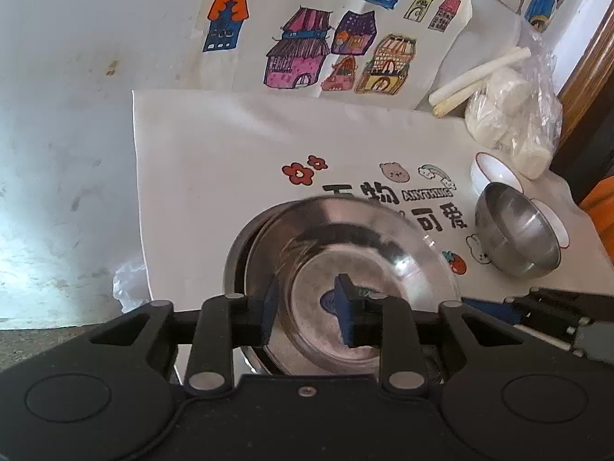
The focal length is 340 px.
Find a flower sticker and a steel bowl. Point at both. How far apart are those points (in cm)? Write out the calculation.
Flower sticker: at (299, 175), depth ≈ 32.7 cm
Steel bowl: at (509, 218), depth ≈ 35.3 cm
Offset in the image plane ≈ 25.1 cm
Depth offset = 35.3 - 32.7 = 2.6 cm
Total distance = √(offset in the image plane² + depth offset²) = √(25.1² + 2.6²) = 25.2 cm
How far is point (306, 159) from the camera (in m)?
0.345
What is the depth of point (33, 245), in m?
0.422
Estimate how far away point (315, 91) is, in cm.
43.6
